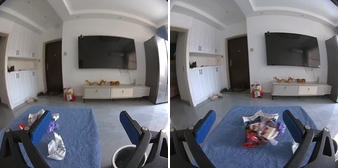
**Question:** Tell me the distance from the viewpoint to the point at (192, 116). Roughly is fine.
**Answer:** Approximately 4 ft

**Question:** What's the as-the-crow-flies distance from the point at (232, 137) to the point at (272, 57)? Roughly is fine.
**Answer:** Approximately 6 ft

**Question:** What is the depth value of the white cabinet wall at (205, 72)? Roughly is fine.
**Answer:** Approximately 6 ft

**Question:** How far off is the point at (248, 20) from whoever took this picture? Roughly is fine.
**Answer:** Approximately 6 ft

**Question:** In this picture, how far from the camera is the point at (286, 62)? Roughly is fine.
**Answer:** Approximately 6 ft

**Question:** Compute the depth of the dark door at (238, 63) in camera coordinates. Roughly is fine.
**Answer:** Approximately 9 ft

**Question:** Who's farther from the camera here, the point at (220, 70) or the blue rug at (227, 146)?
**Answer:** The point at (220, 70)

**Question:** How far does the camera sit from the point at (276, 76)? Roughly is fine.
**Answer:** Approximately 7 ft

